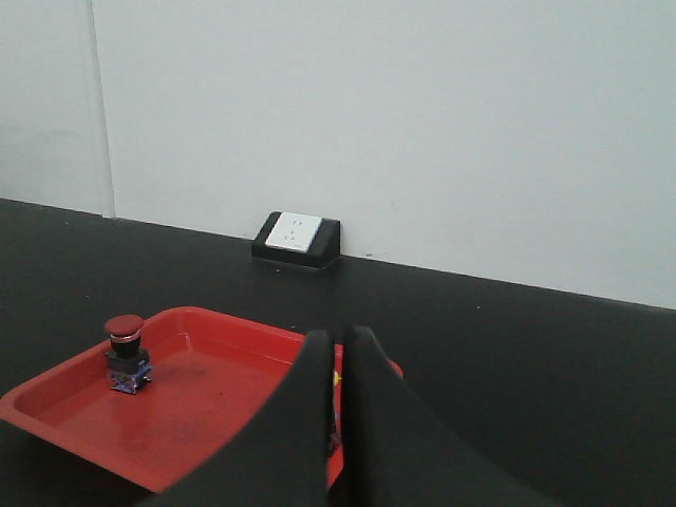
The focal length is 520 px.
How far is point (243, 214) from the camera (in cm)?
108.6
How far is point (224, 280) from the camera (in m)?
0.877
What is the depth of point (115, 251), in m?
1.002
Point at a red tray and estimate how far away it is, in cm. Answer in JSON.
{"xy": [219, 363], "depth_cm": 62.0}
